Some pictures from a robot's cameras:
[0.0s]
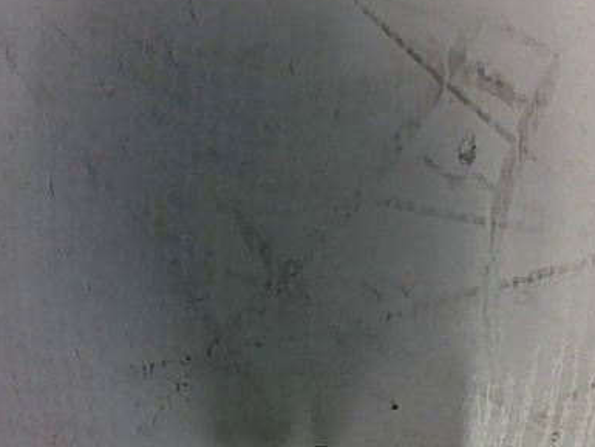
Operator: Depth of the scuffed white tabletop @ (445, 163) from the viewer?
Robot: The scuffed white tabletop @ (445, 163) lies at roughly 10.1 centimetres from the camera.
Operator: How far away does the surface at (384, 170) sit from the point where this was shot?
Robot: The distance between the camera and the surface at (384, 170) comes out to 10.1 centimetres.
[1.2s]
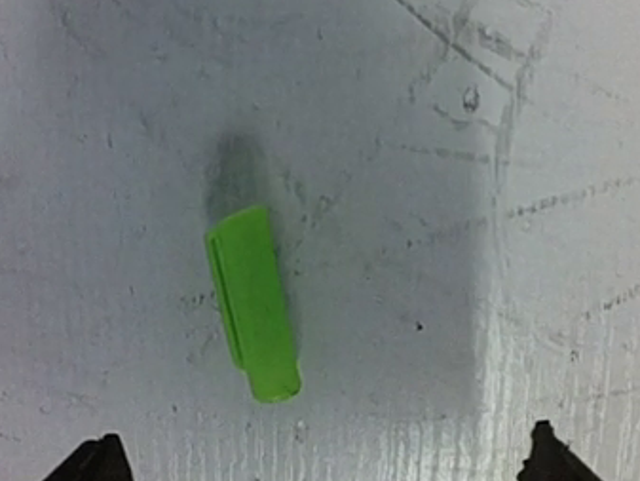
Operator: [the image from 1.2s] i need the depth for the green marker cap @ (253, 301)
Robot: The estimated depth of the green marker cap @ (253, 301) from the camera is 14.1 centimetres.
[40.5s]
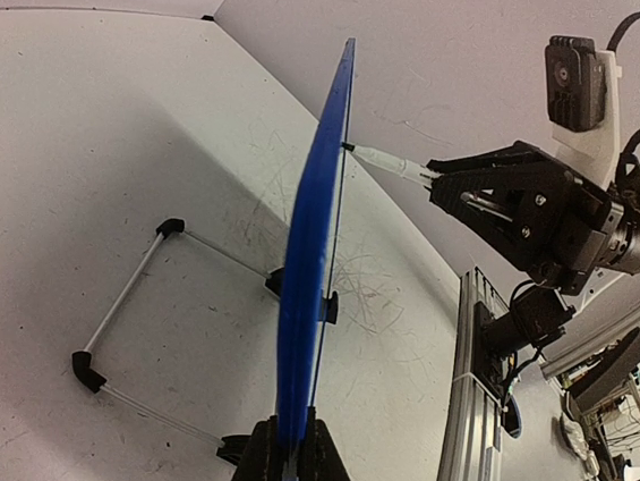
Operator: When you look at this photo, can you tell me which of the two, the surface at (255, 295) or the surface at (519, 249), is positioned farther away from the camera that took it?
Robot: In terms of distance to the camera, between the surface at (255, 295) and the surface at (519, 249) the larger belongs to the surface at (255, 295).
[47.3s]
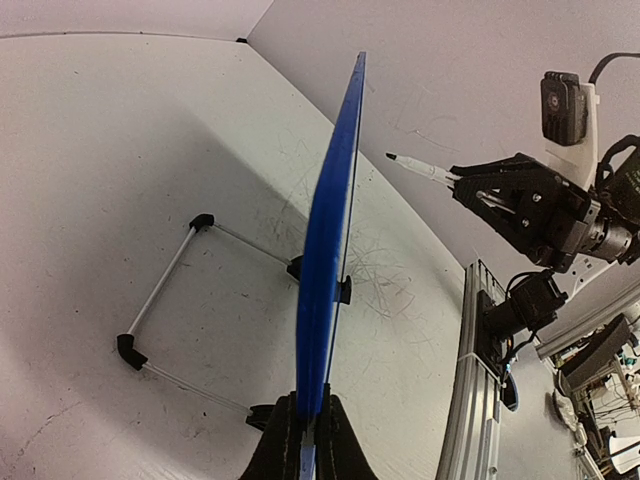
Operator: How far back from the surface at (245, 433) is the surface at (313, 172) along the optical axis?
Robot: The additional distance from the camera to the surface at (313, 172), beyond the surface at (245, 433), is 29.3 centimetres.
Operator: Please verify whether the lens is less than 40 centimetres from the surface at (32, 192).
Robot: yes
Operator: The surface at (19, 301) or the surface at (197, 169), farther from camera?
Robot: Between the surface at (197, 169) and the surface at (19, 301), the one that lies farther from the camera is the surface at (197, 169).
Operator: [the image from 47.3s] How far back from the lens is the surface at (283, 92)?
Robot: The z-distance from the camera to the surface at (283, 92) is 63.3 centimetres.
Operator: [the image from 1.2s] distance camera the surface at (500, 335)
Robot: The surface at (500, 335) is at a depth of 14.9 centimetres.
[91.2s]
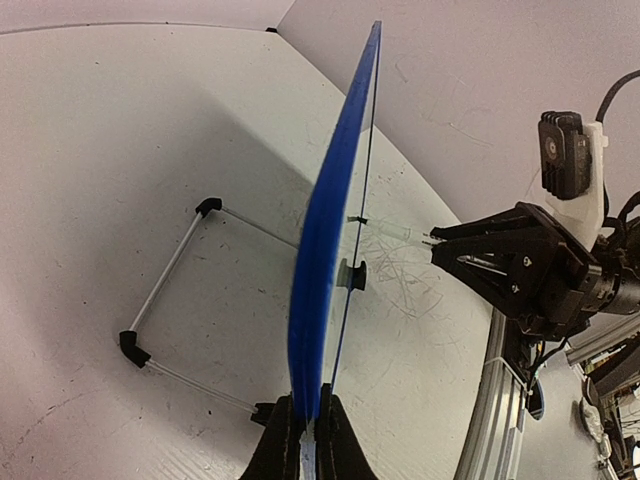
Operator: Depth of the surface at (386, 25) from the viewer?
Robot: From the lens, the surface at (386, 25) is about 59.6 centimetres away.
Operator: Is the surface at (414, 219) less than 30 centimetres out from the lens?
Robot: no
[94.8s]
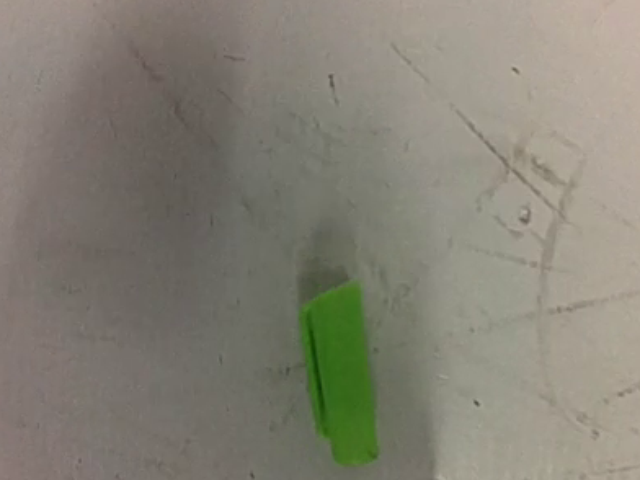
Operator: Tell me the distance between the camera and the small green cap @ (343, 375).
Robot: Along the camera's viewing axis, the small green cap @ (343, 375) is 13.0 centimetres out.
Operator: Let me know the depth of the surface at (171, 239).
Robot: The estimated depth of the surface at (171, 239) from the camera is 14.0 centimetres.
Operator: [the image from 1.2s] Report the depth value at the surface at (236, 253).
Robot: Looking through the camera, the surface at (236, 253) is about 14.0 centimetres away.
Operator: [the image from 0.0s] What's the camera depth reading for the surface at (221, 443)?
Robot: Seen from the camera, the surface at (221, 443) lies at a depth of 10.6 centimetres.
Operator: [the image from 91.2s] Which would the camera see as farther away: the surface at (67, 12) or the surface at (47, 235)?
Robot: Ranking the surface at (67, 12) and the surface at (47, 235) by depth, the farther comes out as the surface at (67, 12).
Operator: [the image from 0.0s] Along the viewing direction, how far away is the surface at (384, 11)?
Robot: Measured from the camera, the surface at (384, 11) is 9.9 centimetres away.
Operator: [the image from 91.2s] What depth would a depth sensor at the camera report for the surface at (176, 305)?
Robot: The z-distance from the camera to the surface at (176, 305) is 22.9 centimetres.
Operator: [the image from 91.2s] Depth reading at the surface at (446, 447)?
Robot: The z-distance from the camera to the surface at (446, 447) is 29.0 centimetres.
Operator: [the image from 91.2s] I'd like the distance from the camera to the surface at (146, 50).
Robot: Relative to the camera, the surface at (146, 50) sits at a depth of 37.9 centimetres.
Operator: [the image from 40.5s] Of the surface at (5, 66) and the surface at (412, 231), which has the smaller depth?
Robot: Between the surface at (5, 66) and the surface at (412, 231), the one closer to the camera is the surface at (5, 66).
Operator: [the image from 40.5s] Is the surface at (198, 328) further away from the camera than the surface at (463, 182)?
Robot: yes
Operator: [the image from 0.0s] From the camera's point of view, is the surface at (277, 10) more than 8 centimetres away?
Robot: yes
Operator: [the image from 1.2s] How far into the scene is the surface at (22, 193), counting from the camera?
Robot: Seen from the camera, the surface at (22, 193) lies at a depth of 14.8 centimetres.
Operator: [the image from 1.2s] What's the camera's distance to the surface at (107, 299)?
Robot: The distance between the lens and the surface at (107, 299) is 15.0 centimetres.
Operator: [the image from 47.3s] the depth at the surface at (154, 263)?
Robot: The camera is separated from the surface at (154, 263) by 24.8 centimetres.
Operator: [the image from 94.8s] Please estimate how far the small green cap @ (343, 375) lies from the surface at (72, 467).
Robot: As the crow flies, the small green cap @ (343, 375) to the surface at (72, 467) is 7.7 centimetres.
